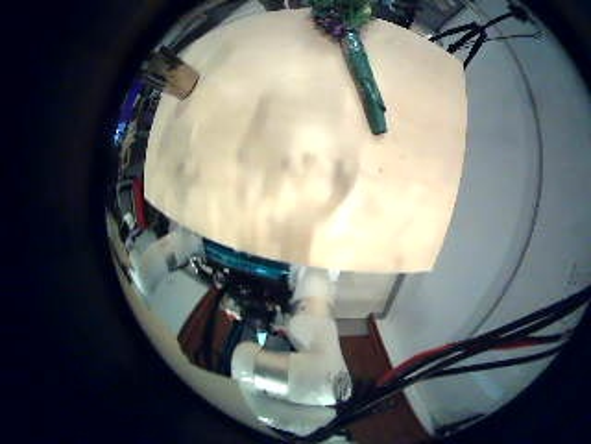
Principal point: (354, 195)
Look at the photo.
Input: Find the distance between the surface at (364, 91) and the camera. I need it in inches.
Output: 9.6 inches
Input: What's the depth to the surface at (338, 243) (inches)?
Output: 12.1 inches
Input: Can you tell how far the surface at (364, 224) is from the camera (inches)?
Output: 12.3 inches
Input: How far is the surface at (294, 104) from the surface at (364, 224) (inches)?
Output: 12.1 inches
